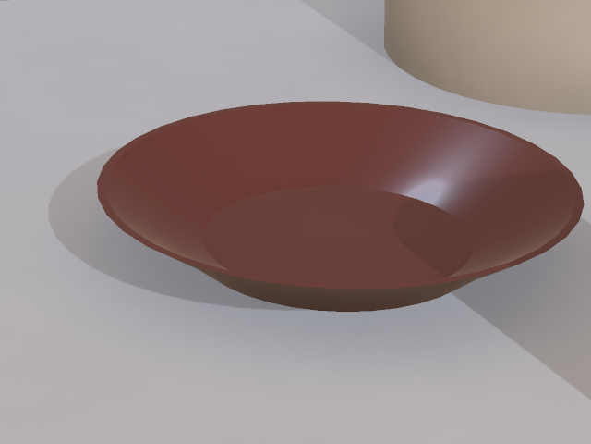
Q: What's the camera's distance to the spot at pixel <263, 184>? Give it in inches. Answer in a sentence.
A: The spot at pixel <263, 184> sits about 29.7 inches away.
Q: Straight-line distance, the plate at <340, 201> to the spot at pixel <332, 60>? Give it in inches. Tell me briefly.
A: Roughly 6.5 inches in a straight line.
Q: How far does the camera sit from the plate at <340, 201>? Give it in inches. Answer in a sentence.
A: The camera is 29.4 inches from the plate at <340, 201>.
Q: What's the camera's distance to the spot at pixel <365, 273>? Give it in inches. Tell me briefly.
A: Approximately 27.2 inches.
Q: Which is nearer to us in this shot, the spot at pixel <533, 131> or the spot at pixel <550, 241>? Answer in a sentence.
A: The spot at pixel <550, 241> is closest.
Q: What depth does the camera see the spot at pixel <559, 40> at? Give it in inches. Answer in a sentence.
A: The spot at pixel <559, 40> sits about 32.9 inches away.
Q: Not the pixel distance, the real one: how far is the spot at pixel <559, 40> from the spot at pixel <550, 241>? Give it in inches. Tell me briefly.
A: Around 7.3 inches, point to point.
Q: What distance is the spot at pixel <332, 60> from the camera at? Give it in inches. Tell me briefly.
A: Depth: 35.5 inches.
